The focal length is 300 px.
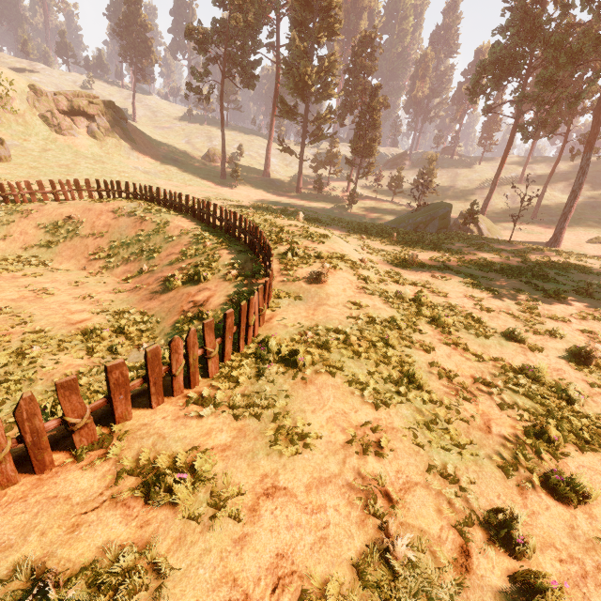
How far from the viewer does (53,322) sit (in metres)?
10.3

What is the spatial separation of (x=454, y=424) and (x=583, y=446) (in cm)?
245

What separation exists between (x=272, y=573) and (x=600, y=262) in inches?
1308

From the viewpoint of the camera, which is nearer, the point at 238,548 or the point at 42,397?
the point at 238,548

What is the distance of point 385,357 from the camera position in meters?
7.88

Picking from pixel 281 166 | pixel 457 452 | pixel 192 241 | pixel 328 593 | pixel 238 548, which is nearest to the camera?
pixel 328 593

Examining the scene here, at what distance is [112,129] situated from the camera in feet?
153

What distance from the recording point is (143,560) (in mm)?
3316

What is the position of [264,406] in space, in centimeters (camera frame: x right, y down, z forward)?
(-69, 201, 571)

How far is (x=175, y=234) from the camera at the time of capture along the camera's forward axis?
1622cm

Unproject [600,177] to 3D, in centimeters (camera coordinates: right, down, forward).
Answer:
(5778, -2360, 5788)

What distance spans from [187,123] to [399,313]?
89.0 m

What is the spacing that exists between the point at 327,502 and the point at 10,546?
146 inches

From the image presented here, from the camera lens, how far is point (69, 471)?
4227 mm

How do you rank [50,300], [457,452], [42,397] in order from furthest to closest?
1. [50,300]
2. [42,397]
3. [457,452]

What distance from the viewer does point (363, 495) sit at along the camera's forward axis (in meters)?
4.41

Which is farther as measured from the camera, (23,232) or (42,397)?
(23,232)

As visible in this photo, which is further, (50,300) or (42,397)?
(50,300)

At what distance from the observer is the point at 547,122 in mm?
30672

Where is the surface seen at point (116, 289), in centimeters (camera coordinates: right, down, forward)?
(-820, -48, 1343)

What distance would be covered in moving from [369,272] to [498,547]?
435 inches

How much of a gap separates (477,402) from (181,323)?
8.95m

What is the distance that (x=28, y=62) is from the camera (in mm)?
77750
